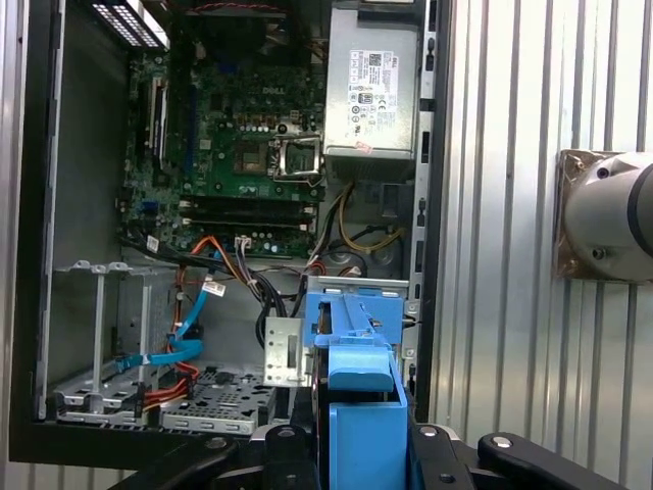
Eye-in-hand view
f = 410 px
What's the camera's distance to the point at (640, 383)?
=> roughly 50.3 centimetres
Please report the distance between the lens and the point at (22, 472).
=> roughly 53.1 centimetres
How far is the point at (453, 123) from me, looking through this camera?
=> roughly 50.7 centimetres
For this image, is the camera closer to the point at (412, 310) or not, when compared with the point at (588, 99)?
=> yes
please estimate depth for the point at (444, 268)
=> roughly 50.9 centimetres
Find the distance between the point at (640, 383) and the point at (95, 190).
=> roughly 69.1 centimetres
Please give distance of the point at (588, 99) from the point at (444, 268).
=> roughly 27.9 centimetres
